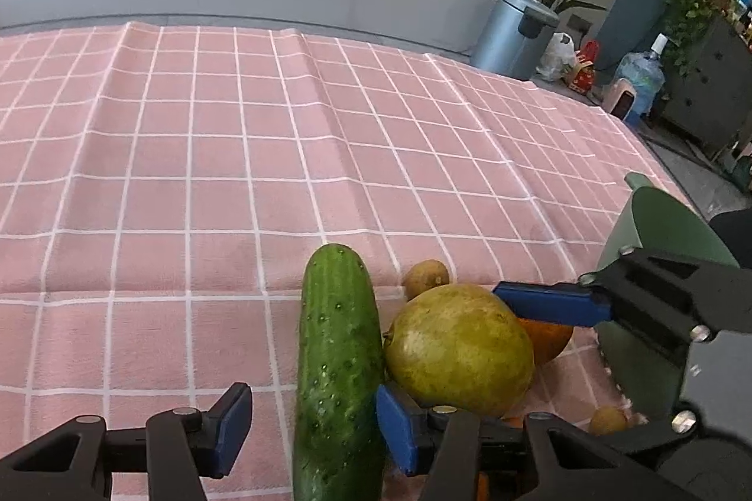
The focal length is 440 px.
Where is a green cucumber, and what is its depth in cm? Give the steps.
Position in the image: (342, 377)
Endpoints: (297, 379), (384, 379)
Apparent span = 384 - 297 = 87 px
Physical span: about 3.5 cm
Depth = focal length * physical span / apparent span = 440 * 3.5 / 87 = 17.7 cm
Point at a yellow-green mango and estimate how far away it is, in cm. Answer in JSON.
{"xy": [460, 351], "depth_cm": 16.1}
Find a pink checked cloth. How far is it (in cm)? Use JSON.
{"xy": [135, 159], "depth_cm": 26.0}
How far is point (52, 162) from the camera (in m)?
0.24
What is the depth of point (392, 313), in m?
0.23
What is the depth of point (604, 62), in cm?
188.8
